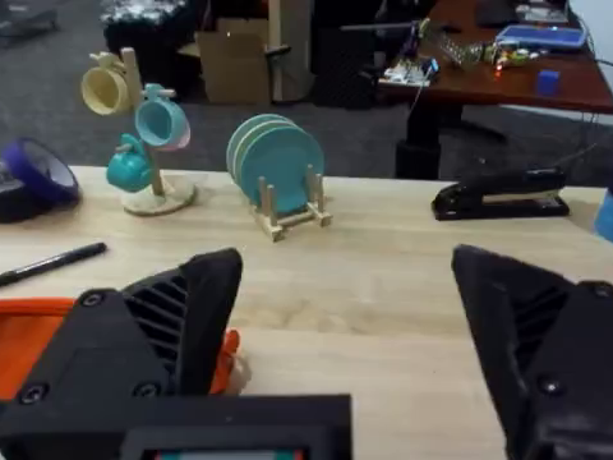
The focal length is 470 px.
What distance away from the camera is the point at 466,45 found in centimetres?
162.8

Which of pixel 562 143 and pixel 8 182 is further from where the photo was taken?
pixel 562 143

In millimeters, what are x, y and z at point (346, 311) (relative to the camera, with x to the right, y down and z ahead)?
(43, 85, 490)

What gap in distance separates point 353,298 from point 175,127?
0.303m

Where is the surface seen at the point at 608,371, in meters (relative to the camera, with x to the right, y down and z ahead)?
(0.071, 0.033, 0.105)

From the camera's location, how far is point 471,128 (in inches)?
112.75

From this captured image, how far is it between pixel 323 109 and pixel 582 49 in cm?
189.0

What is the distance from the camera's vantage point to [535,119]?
9.683 feet

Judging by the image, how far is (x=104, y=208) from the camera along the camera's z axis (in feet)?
2.198

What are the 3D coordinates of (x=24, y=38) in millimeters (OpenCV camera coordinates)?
(-2832, -1936, 4932)

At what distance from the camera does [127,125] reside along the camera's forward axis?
3107 mm

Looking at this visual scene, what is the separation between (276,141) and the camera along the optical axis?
1.910 feet

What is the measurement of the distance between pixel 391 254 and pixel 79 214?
42.6 cm

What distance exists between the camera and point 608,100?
1223 mm

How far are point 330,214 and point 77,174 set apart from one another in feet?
1.342

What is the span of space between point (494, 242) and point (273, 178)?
0.955ft

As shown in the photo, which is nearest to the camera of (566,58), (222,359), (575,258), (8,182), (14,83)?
(222,359)

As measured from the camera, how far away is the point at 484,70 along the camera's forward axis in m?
1.451

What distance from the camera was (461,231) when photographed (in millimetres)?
592

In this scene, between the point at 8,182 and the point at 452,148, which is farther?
the point at 452,148

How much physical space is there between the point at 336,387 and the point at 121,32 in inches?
130.42

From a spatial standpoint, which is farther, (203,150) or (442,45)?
(203,150)

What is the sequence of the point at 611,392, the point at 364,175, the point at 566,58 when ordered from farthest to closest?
the point at 364,175 > the point at 566,58 > the point at 611,392
